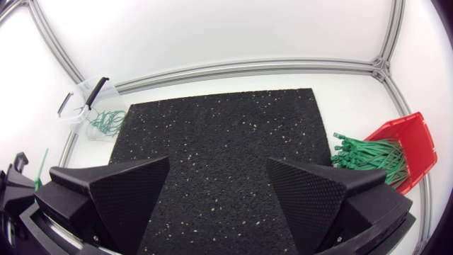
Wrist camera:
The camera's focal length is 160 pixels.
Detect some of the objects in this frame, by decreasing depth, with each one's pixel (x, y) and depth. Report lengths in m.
clear plastic container: [101, 120], 0.435 m
black speckled rubber mat: [216, 197], 0.295 m

